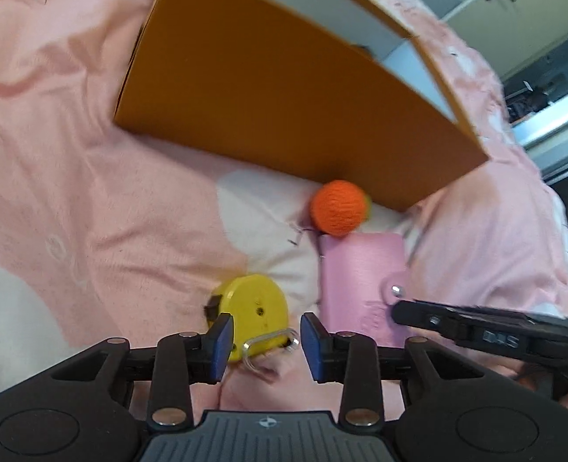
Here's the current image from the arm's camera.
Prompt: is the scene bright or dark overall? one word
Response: Bright

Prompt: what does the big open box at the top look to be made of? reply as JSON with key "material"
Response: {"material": "cardboard"}

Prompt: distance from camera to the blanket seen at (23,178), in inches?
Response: 4.9 inches

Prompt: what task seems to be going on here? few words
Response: Possibly putting small items into a box

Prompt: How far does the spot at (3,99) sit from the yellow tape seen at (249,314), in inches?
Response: 8.4 inches

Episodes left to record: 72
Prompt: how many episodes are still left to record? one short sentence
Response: There are 72 episodes left to record.

